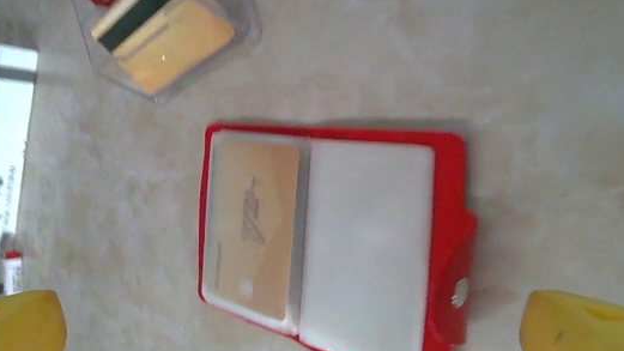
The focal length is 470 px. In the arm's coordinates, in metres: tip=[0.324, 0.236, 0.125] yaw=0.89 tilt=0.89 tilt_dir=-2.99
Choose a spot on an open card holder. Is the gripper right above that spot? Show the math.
Open card holder: at (447, 203)
Going straight down, the gripper lands at: (494, 251)
Error right in the image ≈ -0.016 m
Error up in the image ≈ 0.018 m
Image right, in the arm's axes = (cos(yaw), sin(yaw)) = (cos(0.89), sin(0.89)) = (0.629, 0.777)
Image up, in the arm's axes = (-sin(yaw), cos(yaw)) = (-0.777, 0.629)
Move = error right · image right + error up · image up = -0.016 · (0.629, 0.777) + 0.018 · (-0.777, 0.629) = (-0.024, -0.001) m
New position = tip + move = (0.324, 0.236) + (-0.024, -0.001) = (0.300, 0.235) m
Length of the move = √((-0.024)² + (-0.001)²) = 0.024 m
Lined up (within 0.02 m)? 0.024 ≥ 0.02, so no
